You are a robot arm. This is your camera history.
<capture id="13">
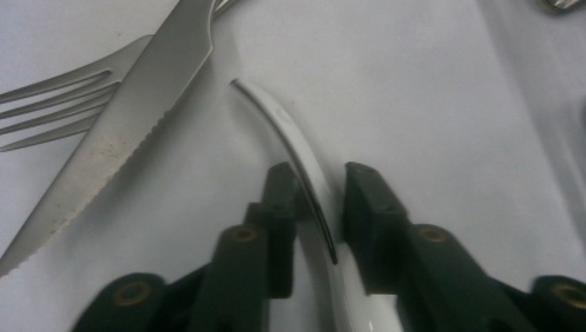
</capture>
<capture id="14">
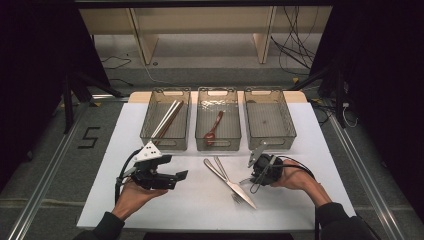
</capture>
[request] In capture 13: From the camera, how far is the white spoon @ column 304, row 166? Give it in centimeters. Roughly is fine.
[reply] 9 centimetres
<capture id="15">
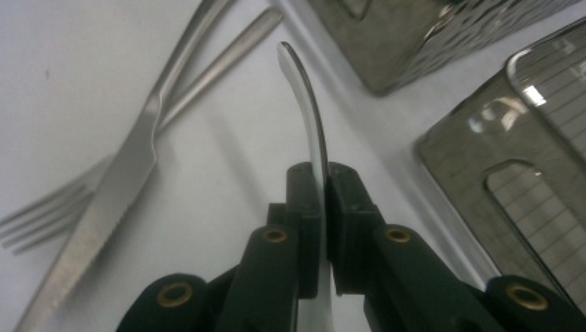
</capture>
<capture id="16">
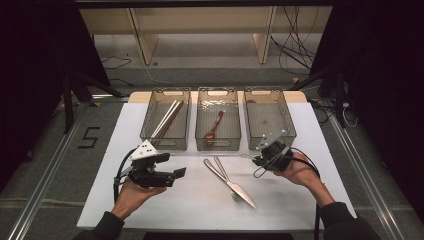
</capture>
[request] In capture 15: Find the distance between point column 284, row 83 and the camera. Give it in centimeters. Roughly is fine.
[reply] 19 centimetres
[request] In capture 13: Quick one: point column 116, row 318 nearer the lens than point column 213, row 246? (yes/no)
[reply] yes
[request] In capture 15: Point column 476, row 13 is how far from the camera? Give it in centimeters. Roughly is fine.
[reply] 14 centimetres
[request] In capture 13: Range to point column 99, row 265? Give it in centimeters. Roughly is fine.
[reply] 11 centimetres
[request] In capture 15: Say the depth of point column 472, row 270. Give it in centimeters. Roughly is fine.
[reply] 16 centimetres
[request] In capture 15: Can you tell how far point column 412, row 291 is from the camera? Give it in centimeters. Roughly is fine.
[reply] 5 centimetres
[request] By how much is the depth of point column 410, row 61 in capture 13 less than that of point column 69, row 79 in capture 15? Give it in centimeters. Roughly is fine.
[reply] 6 centimetres
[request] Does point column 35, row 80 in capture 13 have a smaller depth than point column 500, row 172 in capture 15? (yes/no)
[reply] yes
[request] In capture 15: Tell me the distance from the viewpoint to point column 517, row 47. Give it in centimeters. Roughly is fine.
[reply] 22 centimetres
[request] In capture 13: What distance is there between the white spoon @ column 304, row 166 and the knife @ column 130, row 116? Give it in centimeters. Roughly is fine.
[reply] 6 centimetres
